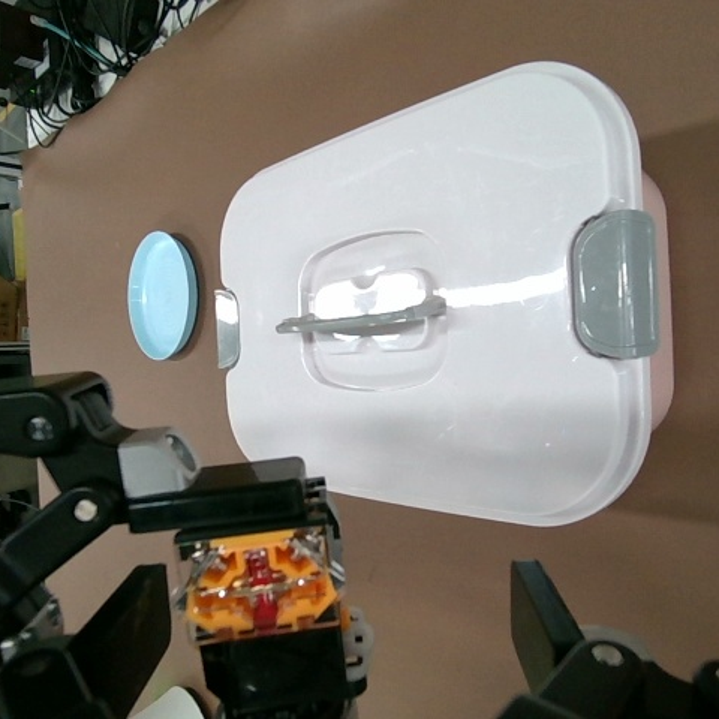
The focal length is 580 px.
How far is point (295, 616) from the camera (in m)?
0.126
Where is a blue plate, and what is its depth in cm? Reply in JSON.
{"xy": [162, 280], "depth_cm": 83.3}
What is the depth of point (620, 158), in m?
0.259
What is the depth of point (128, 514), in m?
0.123
